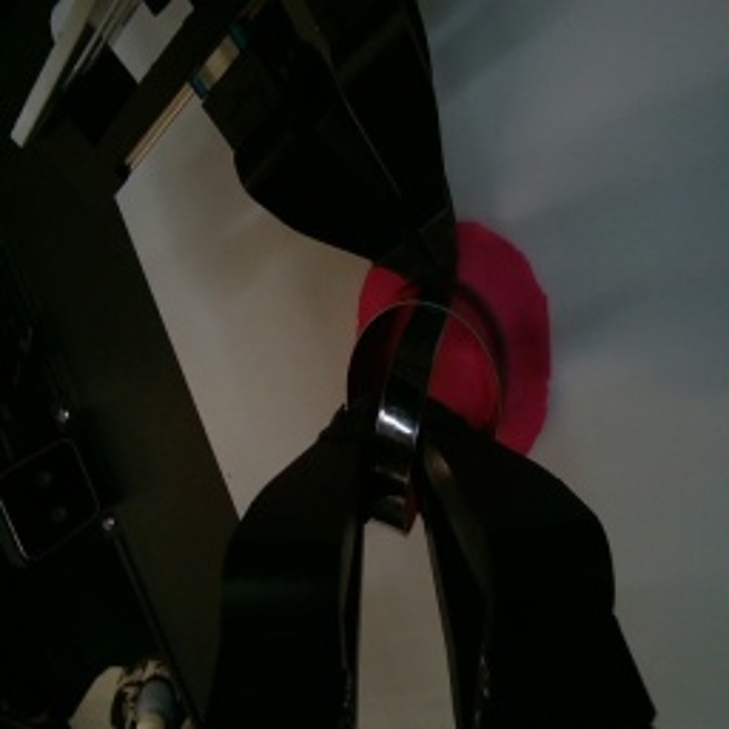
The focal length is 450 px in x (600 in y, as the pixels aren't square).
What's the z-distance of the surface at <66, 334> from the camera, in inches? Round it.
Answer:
About 11 inches.
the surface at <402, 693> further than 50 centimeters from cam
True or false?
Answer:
False.
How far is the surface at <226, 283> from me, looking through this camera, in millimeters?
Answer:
Approximately 224 millimeters.
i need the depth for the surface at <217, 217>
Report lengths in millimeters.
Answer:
Close to 217 millimeters.
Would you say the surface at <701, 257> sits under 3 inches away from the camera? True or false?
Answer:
False.
